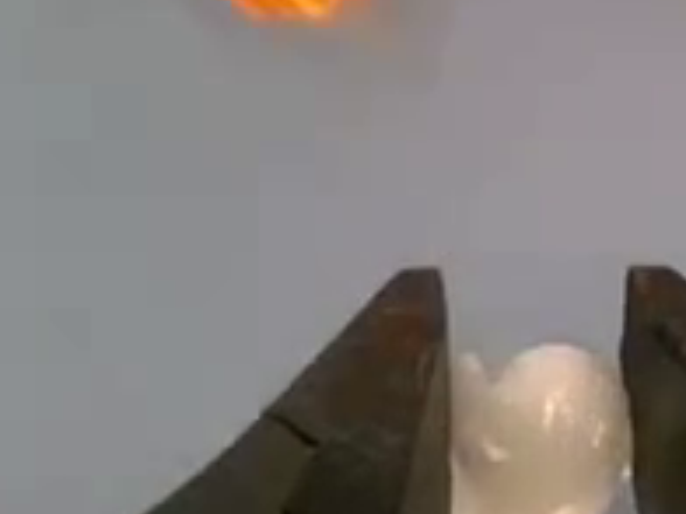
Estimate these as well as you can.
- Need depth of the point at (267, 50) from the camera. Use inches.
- roughly 6.2 in
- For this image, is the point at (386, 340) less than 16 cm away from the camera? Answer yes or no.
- yes
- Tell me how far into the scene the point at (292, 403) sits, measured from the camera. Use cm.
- roughly 7.8 cm
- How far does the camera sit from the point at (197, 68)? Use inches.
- roughly 6.1 in
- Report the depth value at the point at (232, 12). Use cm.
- roughly 15.4 cm
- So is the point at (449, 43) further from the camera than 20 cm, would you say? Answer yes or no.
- no
